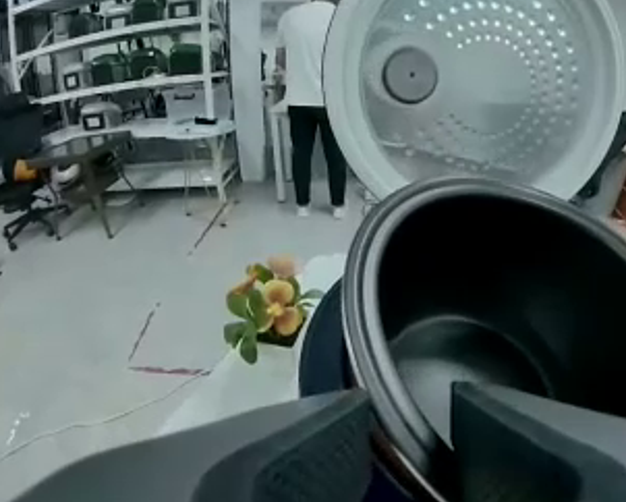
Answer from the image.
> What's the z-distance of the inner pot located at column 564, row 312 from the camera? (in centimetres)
Its depth is about 15.6cm.
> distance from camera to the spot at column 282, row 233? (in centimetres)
Looks like 221.7cm.
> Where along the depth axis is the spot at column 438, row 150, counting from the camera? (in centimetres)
I'd estimate 24.3cm.
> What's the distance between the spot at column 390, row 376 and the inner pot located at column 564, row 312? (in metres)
About 0.142m.
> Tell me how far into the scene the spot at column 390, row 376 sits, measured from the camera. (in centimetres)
I'd say 10.3cm.
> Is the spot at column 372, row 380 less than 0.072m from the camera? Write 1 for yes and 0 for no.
0
